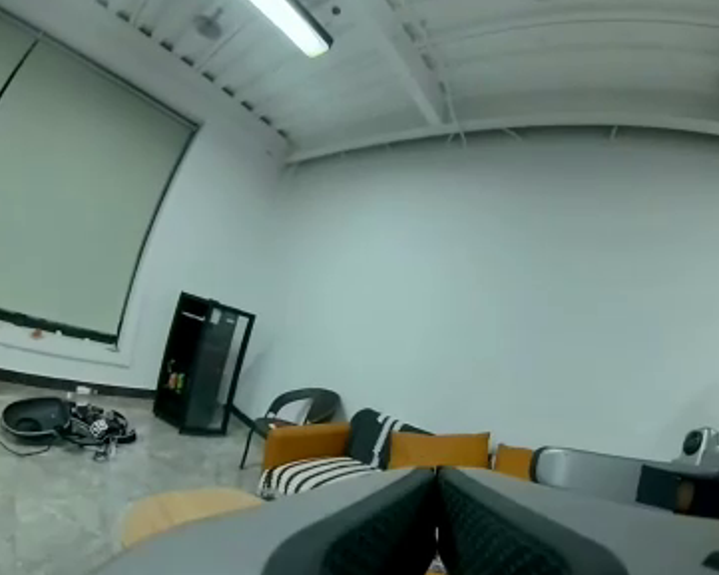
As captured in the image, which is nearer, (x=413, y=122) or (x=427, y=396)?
(x=427, y=396)

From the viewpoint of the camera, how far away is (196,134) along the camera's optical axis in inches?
115.95

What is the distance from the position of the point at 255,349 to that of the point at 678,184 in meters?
3.706

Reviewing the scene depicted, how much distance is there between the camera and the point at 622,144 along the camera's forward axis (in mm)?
1416

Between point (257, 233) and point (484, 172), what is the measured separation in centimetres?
256.0

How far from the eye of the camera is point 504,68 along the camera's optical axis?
5.359 feet

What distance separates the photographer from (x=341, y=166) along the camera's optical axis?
10.270 feet

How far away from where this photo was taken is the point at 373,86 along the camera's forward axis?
228.3 cm

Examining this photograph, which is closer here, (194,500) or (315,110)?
(194,500)

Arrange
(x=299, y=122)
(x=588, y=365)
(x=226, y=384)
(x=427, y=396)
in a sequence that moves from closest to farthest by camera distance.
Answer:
1. (x=588, y=365)
2. (x=427, y=396)
3. (x=226, y=384)
4. (x=299, y=122)

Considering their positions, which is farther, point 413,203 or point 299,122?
point 299,122

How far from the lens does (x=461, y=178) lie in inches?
83.73

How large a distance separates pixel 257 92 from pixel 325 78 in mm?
847

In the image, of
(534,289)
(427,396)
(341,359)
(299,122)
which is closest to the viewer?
(534,289)

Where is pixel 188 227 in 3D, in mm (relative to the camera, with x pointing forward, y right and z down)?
(3013, -1743, -616)

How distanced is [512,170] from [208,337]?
8.699ft

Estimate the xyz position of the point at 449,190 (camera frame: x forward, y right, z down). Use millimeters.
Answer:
(2159, 646, -748)

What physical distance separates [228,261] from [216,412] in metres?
1.584

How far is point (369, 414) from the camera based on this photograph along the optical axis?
75.09 inches

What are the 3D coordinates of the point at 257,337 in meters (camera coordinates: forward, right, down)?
(3.106, -1.050, 0.493)

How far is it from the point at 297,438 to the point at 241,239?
2474 millimetres

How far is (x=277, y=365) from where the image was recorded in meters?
2.770

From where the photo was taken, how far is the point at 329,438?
171.9 centimetres
